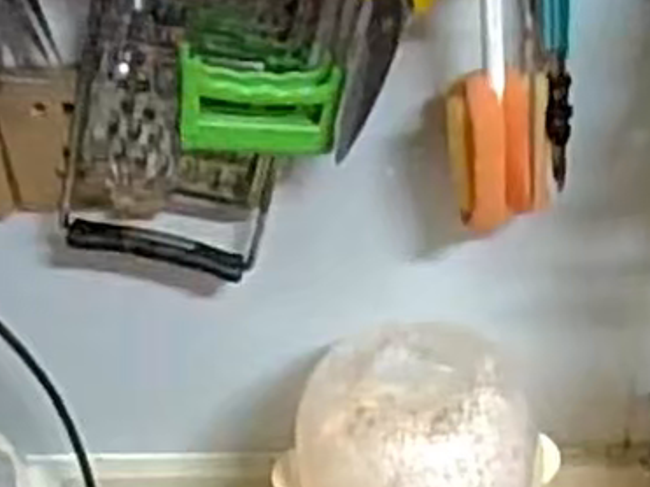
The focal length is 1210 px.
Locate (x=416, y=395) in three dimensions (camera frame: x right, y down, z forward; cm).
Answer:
(4.8, 8.0, 64.0)

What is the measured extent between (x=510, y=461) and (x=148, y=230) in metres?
0.237

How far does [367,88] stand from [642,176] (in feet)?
0.593

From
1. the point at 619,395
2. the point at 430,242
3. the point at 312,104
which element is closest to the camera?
the point at 312,104

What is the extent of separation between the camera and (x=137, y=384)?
2.733 ft

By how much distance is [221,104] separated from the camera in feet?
1.955

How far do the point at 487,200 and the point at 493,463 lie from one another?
13.5cm

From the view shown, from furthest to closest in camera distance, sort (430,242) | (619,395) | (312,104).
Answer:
(619,395) → (430,242) → (312,104)

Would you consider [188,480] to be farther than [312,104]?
Yes

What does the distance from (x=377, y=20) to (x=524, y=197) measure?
0.134 metres

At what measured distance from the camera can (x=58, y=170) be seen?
26.39 inches

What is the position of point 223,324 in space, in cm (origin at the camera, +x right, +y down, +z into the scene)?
(-6.7, 5.4, 82.3)

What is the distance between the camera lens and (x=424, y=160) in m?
0.656

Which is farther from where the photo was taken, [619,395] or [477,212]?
[619,395]

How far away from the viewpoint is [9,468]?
60.7cm

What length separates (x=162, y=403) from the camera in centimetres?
83.7

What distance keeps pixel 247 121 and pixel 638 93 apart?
0.682ft

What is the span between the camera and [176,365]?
2.723 feet

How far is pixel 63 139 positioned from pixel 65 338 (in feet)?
0.659

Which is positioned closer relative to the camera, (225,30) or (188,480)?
(225,30)

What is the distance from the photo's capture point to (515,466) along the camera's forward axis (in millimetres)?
631

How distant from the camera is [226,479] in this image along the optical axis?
0.821 meters

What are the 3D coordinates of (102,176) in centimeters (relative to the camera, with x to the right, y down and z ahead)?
(-11.8, -3.6, 65.9)
